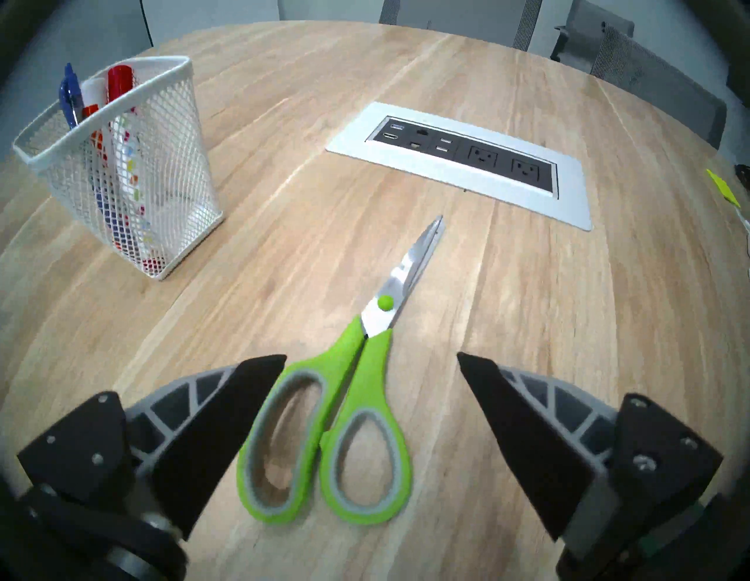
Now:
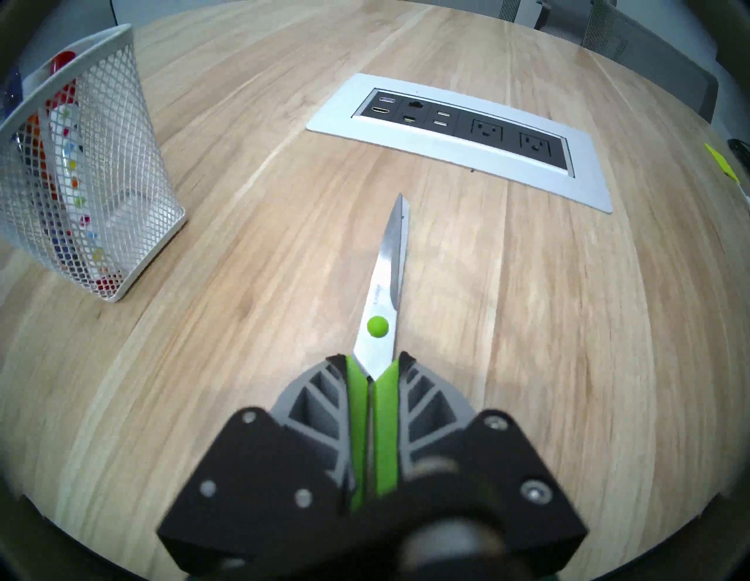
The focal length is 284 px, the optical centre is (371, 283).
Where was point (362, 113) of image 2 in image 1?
[375, 138]
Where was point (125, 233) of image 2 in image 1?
[176, 223]
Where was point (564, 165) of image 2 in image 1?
[550, 188]
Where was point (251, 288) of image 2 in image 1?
[274, 275]
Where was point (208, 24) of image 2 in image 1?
[241, 43]
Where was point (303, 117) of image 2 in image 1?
[324, 140]
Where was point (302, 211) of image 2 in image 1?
[319, 218]
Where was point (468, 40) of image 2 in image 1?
[479, 71]
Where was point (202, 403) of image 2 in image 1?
[229, 359]
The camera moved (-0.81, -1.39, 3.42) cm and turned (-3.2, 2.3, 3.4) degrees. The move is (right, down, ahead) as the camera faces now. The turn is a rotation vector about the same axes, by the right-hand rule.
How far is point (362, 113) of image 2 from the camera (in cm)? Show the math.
Match in image 1: (375, 138)
Lens distortion: small
With the camera's turn undone = (375, 138) rotated by (3.2, -2.3, -3.4) degrees = (354, 118)
Disparity in x = 354 - 362 = -8 px, too small to triangulate
Estimated depth ≈ 23.3 cm
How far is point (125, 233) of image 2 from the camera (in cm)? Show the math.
Match in image 1: (176, 223)
Lens distortion: too large to triangulate
Estimated depth ≈ 12.3 cm
